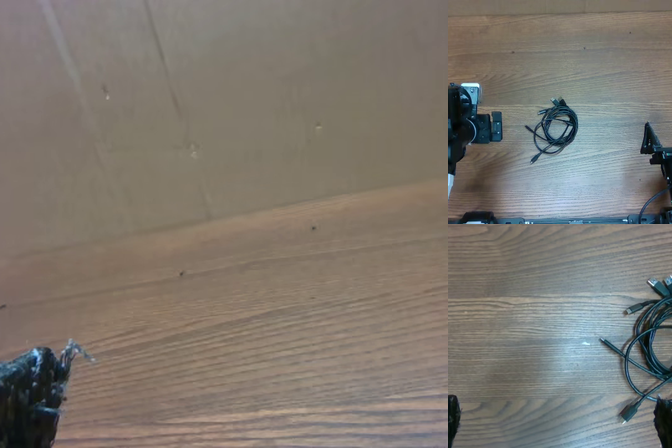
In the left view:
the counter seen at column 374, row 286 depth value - 39.5 centimetres
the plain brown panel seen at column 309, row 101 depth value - 56.2 centimetres
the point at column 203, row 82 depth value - 57.9 centimetres
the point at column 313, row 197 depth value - 62.3 centimetres
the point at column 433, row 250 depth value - 41.8 centimetres
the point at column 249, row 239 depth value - 56.5 centimetres
